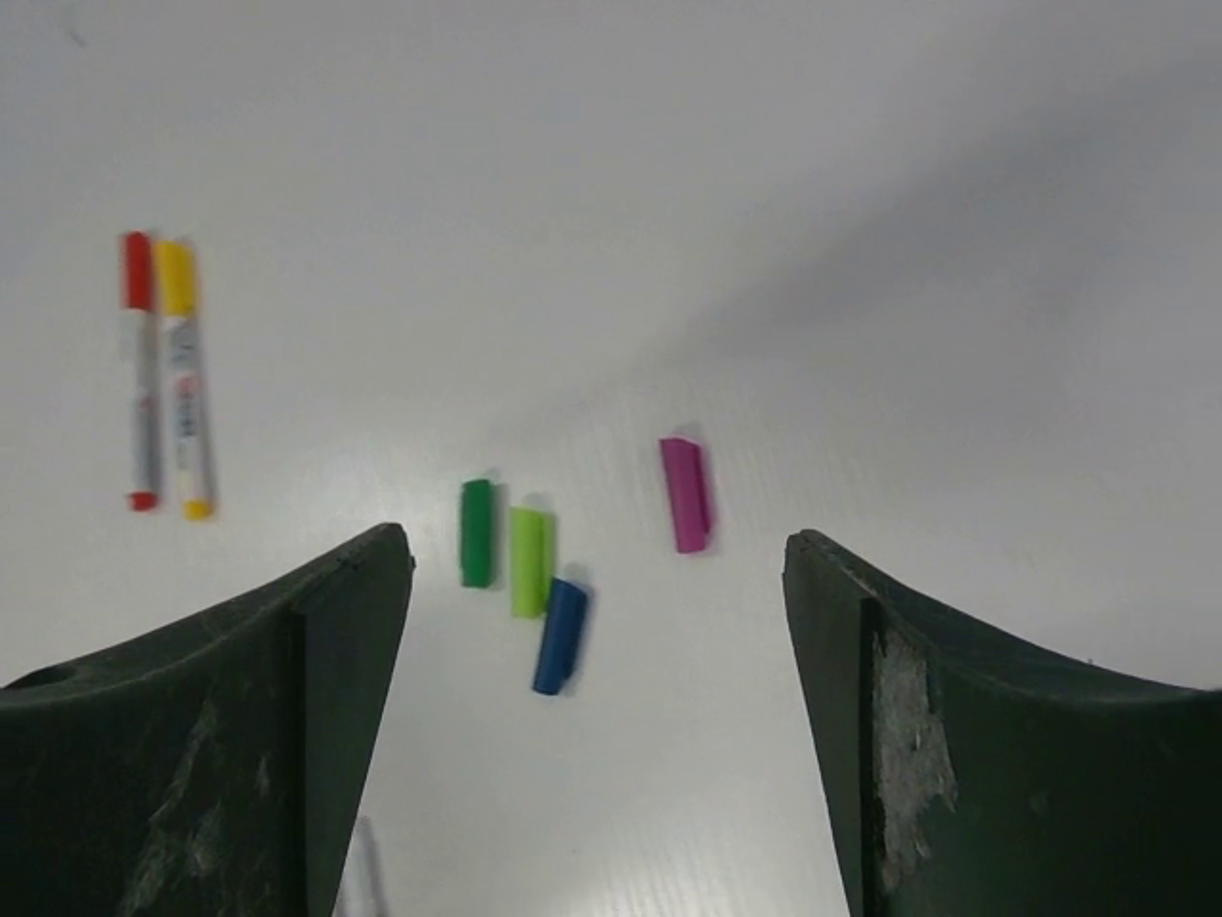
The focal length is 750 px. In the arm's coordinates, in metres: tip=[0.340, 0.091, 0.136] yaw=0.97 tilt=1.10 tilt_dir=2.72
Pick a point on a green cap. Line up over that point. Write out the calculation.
Green cap: at (531, 530)
Where the gripper would land: (732, 562)
Gap right in the image ≈ -0.073 m
Gap up in the image ≈ 0.012 m
Image right, in the arm's axes = (cos(yaw), sin(yaw)) = (cos(0.97), sin(0.97)) = (0.565, 0.825)
Image up, in the arm's axes = (-sin(yaw), cos(yaw)) = (-0.825, 0.565)
Move = gap right × image right + gap up × image up = -0.073 × (0.565, 0.825) + 0.012 × (-0.825, 0.565) = (-0.051, -0.053) m
Goal = tip + move = (0.340, 0.091) + (-0.051, -0.053) = (0.289, 0.038) m
Distance to move = √((-0.051)² + (-0.053)²) = 0.074 m
Lined up before the move (within 0.02 m)? 0.074 ≥ 0.02, so no
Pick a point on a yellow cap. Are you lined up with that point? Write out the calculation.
Yellow cap: at (176, 258)
Where the gripper would land: (732, 562)
Gap right in the image ≈ -0.268 m
Gap up in the image ≈ 0.147 m
Image right, in the arm's axes = (cos(yaw), sin(yaw)) = (cos(0.97), sin(0.97)) = (0.565, 0.825)
Image up, in the arm's axes = (-sin(yaw), cos(yaw)) = (-0.825, 0.565)
Move = gap right × image right + gap up × image up = -0.268 × (0.565, 0.825) + 0.147 × (-0.825, 0.565) = (-0.273, -0.138) m
Goal = tip + move = (0.340, 0.091) + (-0.273, -0.138) = (0.067, -0.047) m
Distance to move = √((-0.273)² + (-0.138)²) = 0.306 m
Lined up (within 0.02 m)? 0.306 ≥ 0.02, so no
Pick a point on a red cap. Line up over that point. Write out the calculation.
Red cap: at (138, 253)
Where the gripper would land: (732, 562)
Gap right in the image ≈ -0.293 m
Gap up in the image ≈ 0.153 m
Image right, in the arm's axes = (cos(yaw), sin(yaw)) = (cos(0.97), sin(0.97)) = (0.565, 0.825)
Image up, in the arm's axes = (-sin(yaw), cos(yaw)) = (-0.825, 0.565)
Move = gap right × image right + gap up × image up = -0.293 × (0.565, 0.825) + 0.153 × (-0.825, 0.565) = (-0.292, -0.155) m
Goal = tip + move = (0.340, 0.091) + (-0.292, -0.155) = (0.048, -0.064) m
Distance to move = √((-0.292)² + (-0.155)²) = 0.331 m
Lined up before the move (within 0.02 m)? 0.331 ≥ 0.02, so no
